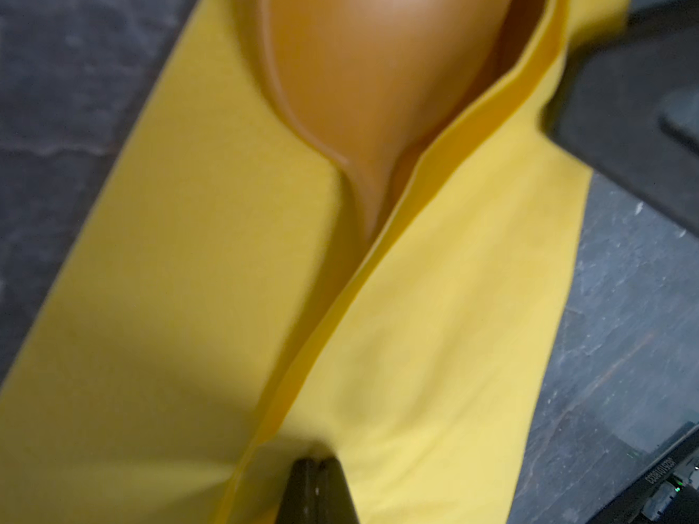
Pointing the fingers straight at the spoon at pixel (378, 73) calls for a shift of 11 mm to the right and 90 mm up.
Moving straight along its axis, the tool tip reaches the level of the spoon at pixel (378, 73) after 5 mm.
